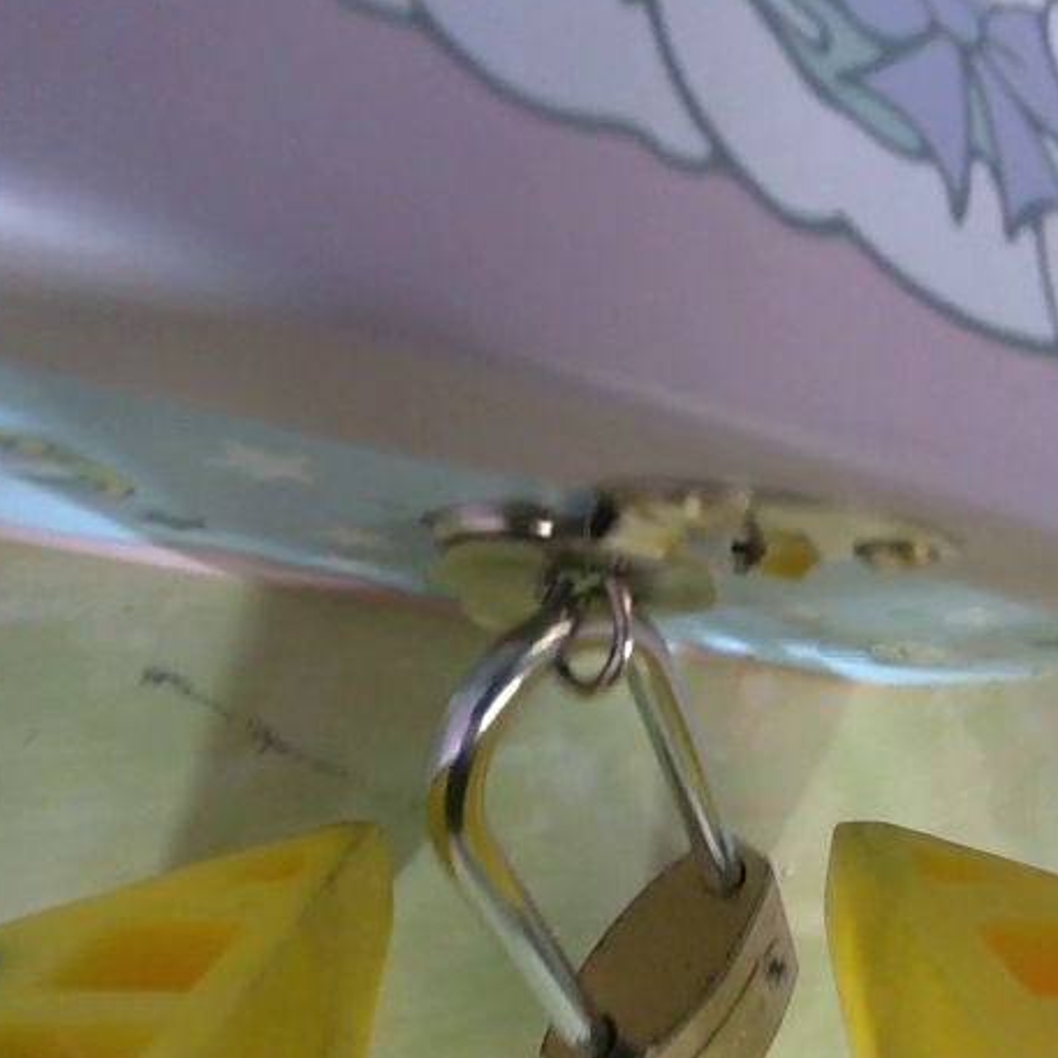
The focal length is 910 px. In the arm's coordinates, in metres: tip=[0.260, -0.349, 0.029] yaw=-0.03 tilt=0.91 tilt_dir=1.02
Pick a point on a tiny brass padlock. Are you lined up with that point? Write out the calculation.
Tiny brass padlock: pixel (677, 966)
Going straight down, the gripper lands at: (538, 803)
Error right in the picture ≈ 0.008 m
Error up in the picture ≈ -0.016 m
Picture right, in the arm's axes = (cos(yaw), sin(yaw)) = (cos(-0.03), sin(-0.03)) = (1.000, -0.030)
Picture up, in the arm's axes = (-sin(yaw), cos(yaw)) = (0.030, 1.000)
Move = error right × picture right + error up × picture up = 0.008 × (1.000, -0.030) + (-0.016) × (0.030, 1.000) = (0.008, -0.016) m
Goal = tip + move = (0.260, -0.349) + (0.008, -0.016) = (0.268, -0.365) m
Length of the move = √(0.008² + (-0.016)²) = 0.018 m
Lined up (within 0.02 m)? 0.018 < 0.02, so yes
